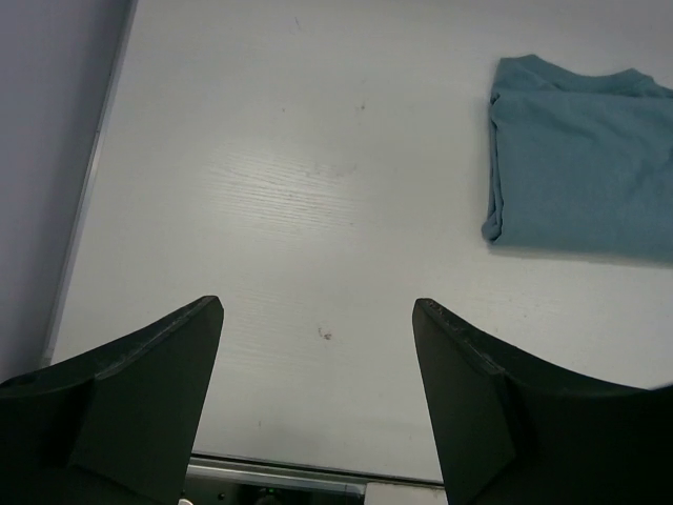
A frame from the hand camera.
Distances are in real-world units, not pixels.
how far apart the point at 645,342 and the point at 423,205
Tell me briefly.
About 313mm, straight-line.
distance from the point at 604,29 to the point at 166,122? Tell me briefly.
Around 580mm.
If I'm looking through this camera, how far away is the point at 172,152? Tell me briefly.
474mm, roughly.
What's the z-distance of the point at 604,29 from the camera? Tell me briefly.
Looks like 543mm.
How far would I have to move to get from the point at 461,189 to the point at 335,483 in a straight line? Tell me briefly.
Just about 363mm.
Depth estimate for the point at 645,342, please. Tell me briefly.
487mm or so.
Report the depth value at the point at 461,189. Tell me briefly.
496mm from the camera.
